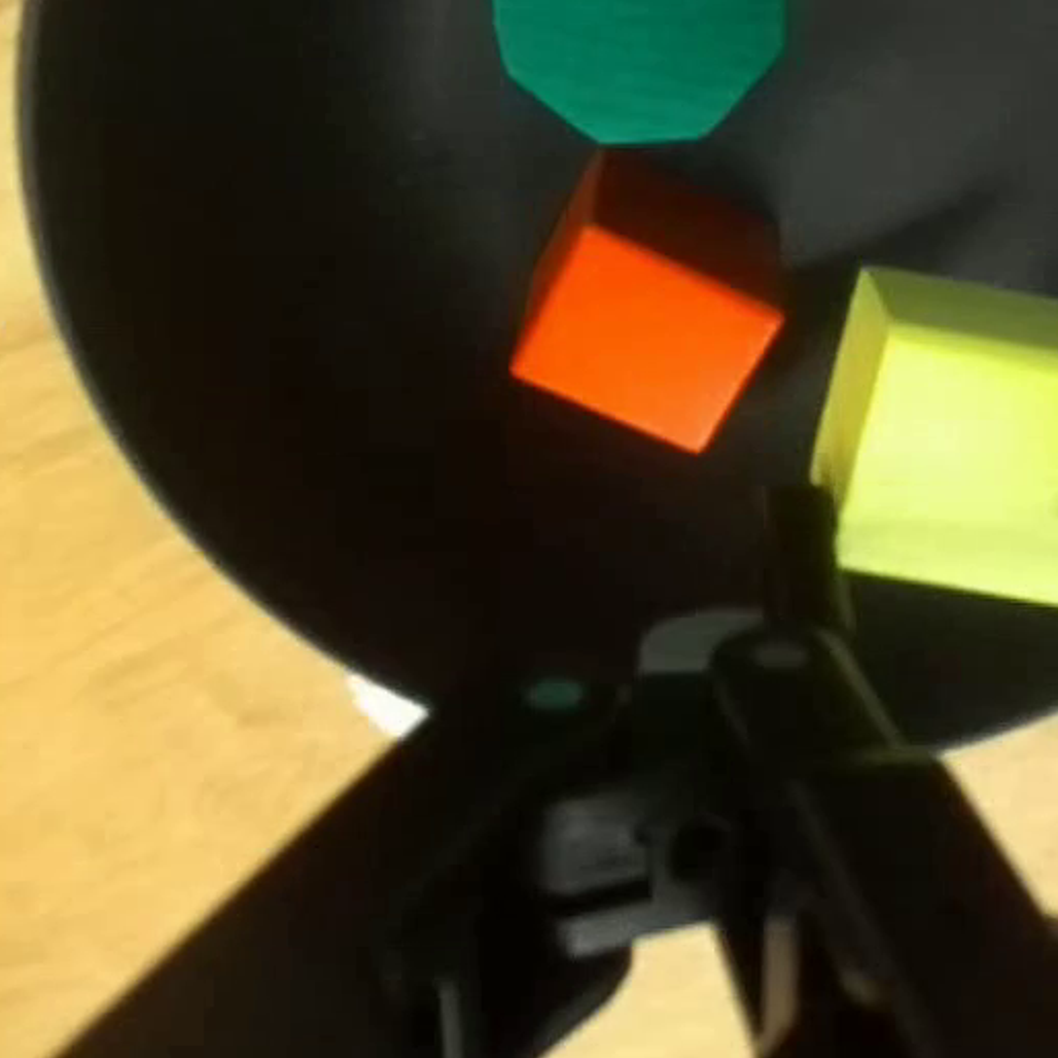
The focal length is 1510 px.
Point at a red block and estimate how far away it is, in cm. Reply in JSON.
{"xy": [649, 340], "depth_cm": 22.1}
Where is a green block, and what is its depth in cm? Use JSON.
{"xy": [637, 5], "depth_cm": 18.9}
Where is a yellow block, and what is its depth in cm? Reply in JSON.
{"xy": [1007, 455], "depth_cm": 15.3}
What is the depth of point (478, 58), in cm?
23.1
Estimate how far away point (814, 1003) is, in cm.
9.1
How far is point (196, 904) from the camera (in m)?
0.34
